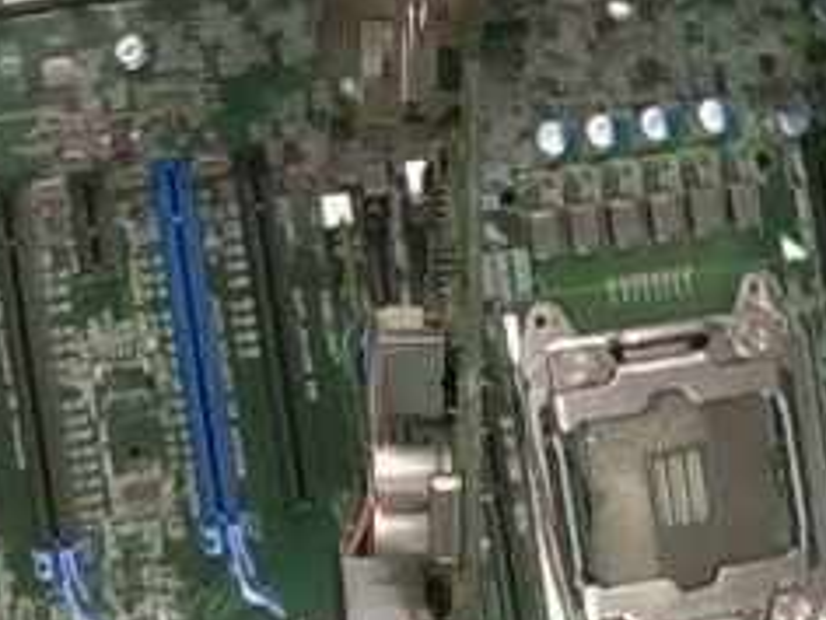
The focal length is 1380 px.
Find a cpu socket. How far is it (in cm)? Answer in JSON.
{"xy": [677, 478], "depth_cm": 34.8}
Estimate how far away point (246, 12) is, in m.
0.345
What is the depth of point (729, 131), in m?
0.349
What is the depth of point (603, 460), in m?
0.346
